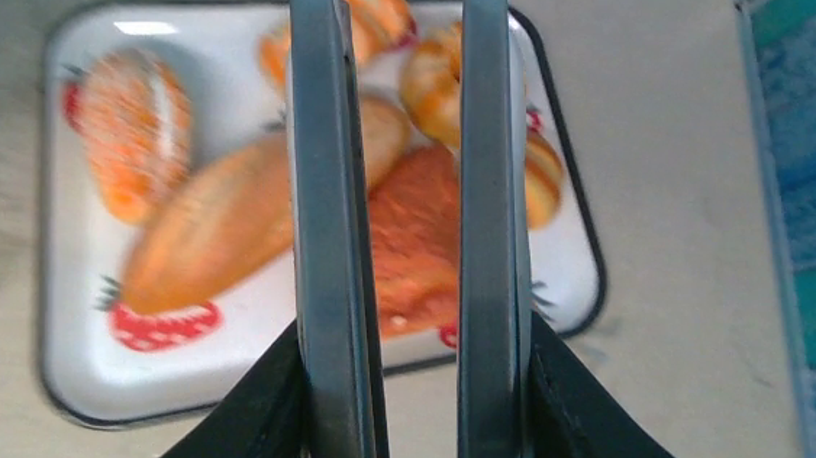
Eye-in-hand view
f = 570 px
From this vantage point, how far off is the long loaf at (244, 215)? Reply in plain English.
From where the picture was taken, the long loaf at (244, 215) is about 31.3cm away.
What's the straight distance from the sugared roll at (128, 142) over to the long loaf at (244, 215)? Reply in plain English.
The real-world distance between the sugared roll at (128, 142) and the long loaf at (244, 215) is approximately 7.6cm.
What's the depth to the strawberry-printed tray at (236, 358)? Reply in plain English.
The strawberry-printed tray at (236, 358) lies at roughly 33.3cm from the camera.
How long is the sugared roll at (128, 142) in reality? Reply in plain English.
The estimate for the length of the sugared roll at (128, 142) is 9.2cm.
